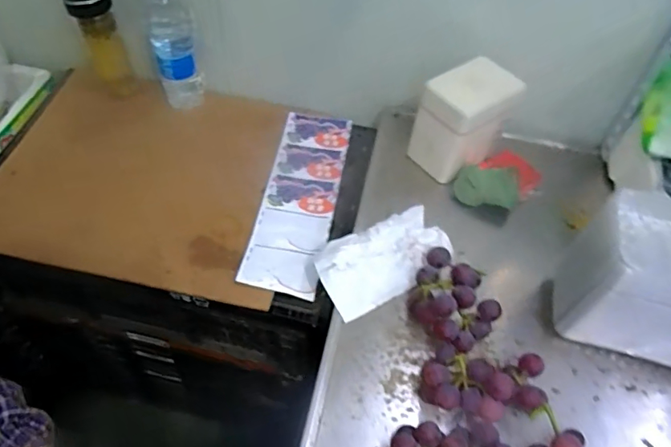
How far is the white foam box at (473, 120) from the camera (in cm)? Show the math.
Opposite edges: (490, 59), (426, 172)
Real size ≈ 19.2 cm
Apparent size = √((490 − 426)² + (172 − 59)²) = 130 px
Focal length ≈ 500 px
Depth = focal length × real size ÷ apparent size = 500 × 19.2 ÷ 130 = 73.8 cm
